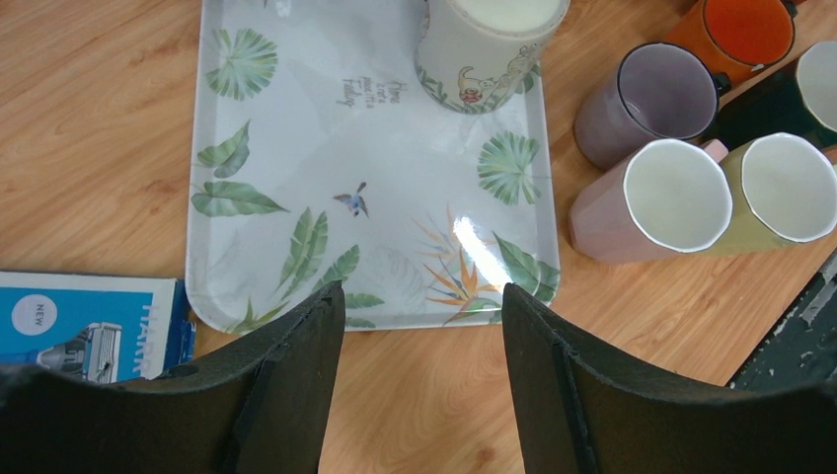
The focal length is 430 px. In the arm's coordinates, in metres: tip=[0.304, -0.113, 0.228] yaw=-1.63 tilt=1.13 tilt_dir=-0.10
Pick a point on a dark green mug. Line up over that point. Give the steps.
Dark green mug: pixel (789, 104)
Spot straight below the gripper: (397, 320)
Error right in the picture ~ 0.303 m
Error up in the picture ~ 0.170 m
Picture right, in the arm's axes = (cos(yaw), sin(yaw)) = (cos(-1.63), sin(-1.63)) = (-0.059, -0.998)
Picture up, in the arm's axes = (-sin(yaw), cos(yaw)) = (0.998, -0.059)
Move = error right * picture right + error up * picture up = 0.303 * (-0.059, -0.998) + 0.170 * (0.998, -0.059) = (0.152, -0.312) m
Target = tip + move = (0.304, -0.113) + (0.152, -0.312) = (0.456, -0.425) m
Distance to move = sqrt(0.152**2 + (-0.312)**2) = 0.347 m
Lined up before moving (within 0.02 m)? 0.347 >= 0.02, so no
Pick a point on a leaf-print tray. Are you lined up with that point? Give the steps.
Leaf-print tray: pixel (379, 192)
Spot straight below the gripper: (397, 320)
Error right in the picture ~ -0.019 m
Error up in the picture ~ 0.110 m
Picture right, in the arm's axes = (cos(yaw), sin(yaw)) = (cos(-1.63), sin(-1.63)) = (-0.059, -0.998)
Picture up, in the arm's axes = (-sin(yaw), cos(yaw)) = (0.998, -0.059)
Move = error right * picture right + error up * picture up = -0.019 * (-0.059, -0.998) + 0.110 * (0.998, -0.059) = (0.111, 0.012) m
Target = tip + move = (0.304, -0.113) + (0.111, 0.012) = (0.415, -0.101) m
Distance to move = sqrt(0.111**2 + 0.012**2) = 0.112 m
Lined up (within 0.02 m)? 0.112 >= 0.02, so no
